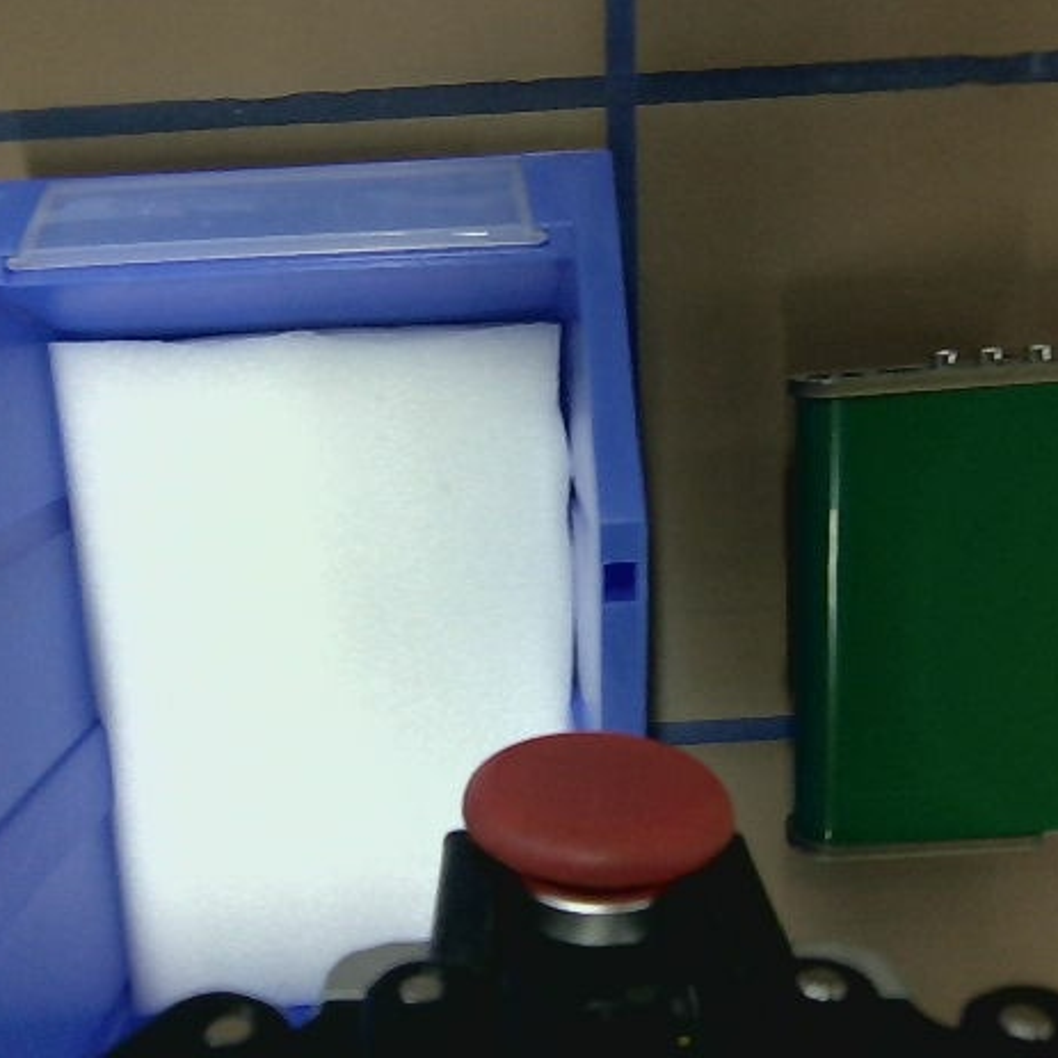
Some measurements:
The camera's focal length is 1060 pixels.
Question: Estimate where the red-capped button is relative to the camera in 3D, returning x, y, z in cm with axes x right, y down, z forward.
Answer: (0.9, 4.2, 14.6)

